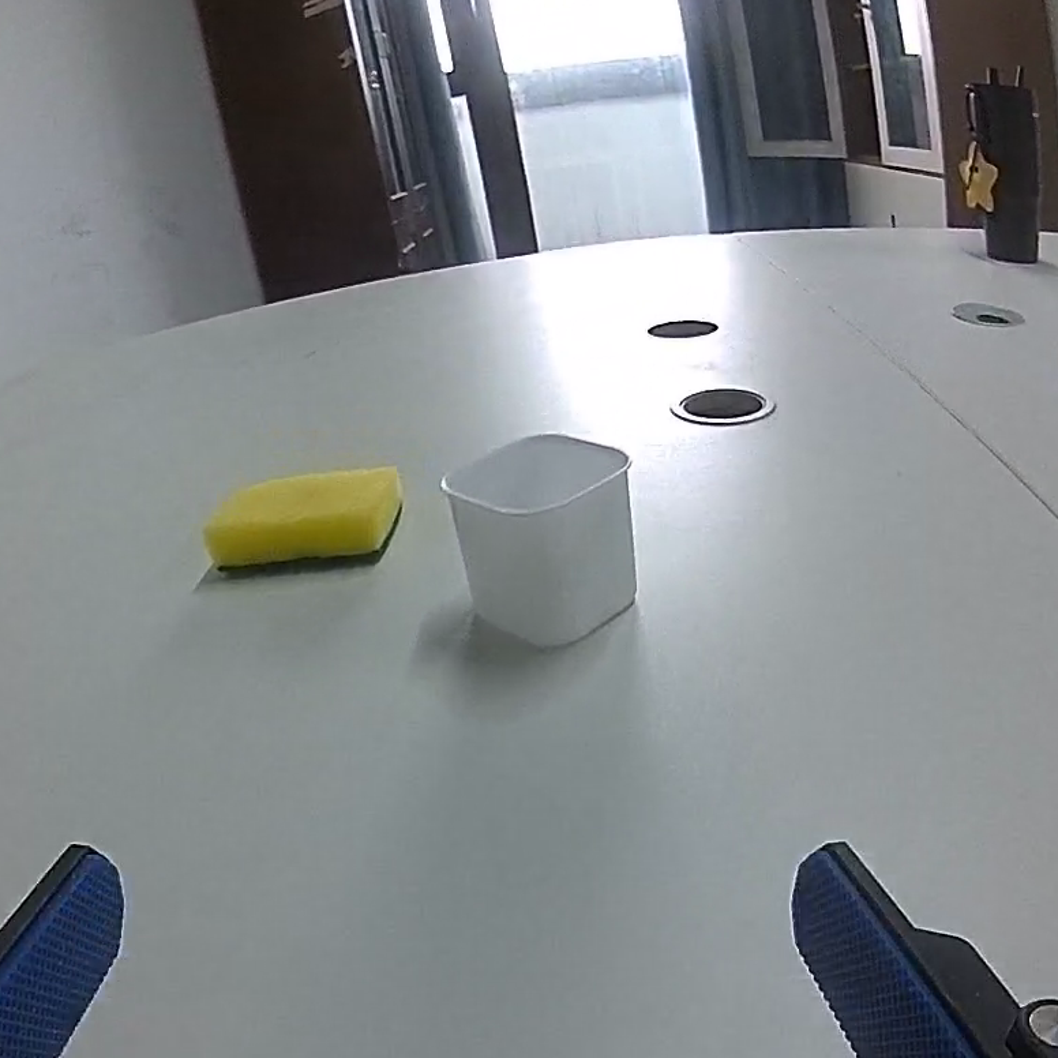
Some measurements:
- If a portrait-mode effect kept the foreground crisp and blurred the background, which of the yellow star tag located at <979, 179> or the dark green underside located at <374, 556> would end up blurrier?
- the yellow star tag
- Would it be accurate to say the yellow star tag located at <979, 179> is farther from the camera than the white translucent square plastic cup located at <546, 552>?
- yes
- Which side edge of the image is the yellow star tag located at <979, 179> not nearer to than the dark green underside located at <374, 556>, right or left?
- left
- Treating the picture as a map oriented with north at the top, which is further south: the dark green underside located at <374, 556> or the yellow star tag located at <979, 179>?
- the dark green underside
